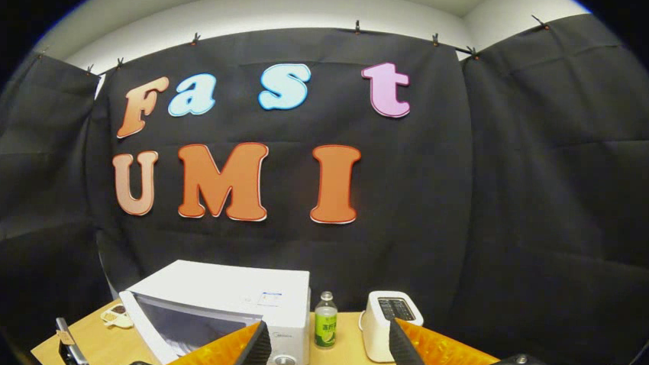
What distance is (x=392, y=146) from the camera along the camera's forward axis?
911mm

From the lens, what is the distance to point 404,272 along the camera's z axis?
0.882 metres

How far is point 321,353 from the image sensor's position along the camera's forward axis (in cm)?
52.3

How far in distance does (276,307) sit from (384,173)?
661 mm

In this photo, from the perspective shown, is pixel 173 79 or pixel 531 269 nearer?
pixel 531 269

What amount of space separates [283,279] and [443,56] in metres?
1.294

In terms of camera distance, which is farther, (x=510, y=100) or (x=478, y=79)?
(x=478, y=79)

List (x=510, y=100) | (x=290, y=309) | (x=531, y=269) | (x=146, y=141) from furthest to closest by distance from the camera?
(x=146, y=141)
(x=510, y=100)
(x=531, y=269)
(x=290, y=309)

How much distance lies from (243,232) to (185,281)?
0.363 m

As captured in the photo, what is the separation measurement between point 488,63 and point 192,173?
142.7 centimetres

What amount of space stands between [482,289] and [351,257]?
23.03 inches

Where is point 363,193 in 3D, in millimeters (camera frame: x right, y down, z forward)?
(146, 45, 892)

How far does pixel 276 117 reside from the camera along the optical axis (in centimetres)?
86.6

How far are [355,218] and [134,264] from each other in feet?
3.640

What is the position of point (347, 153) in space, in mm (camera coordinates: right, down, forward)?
(85, -124, 885)

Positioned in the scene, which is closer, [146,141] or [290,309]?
[290,309]

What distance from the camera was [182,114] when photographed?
859 mm

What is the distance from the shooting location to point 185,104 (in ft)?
2.830

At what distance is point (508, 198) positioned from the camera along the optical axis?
0.743 m

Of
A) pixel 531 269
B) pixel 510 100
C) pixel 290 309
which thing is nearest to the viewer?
pixel 290 309

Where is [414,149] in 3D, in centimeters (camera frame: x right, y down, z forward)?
(35.4, -15.7, 90.7)

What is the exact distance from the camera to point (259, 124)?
86.1 cm

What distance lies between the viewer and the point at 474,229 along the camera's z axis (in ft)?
2.916
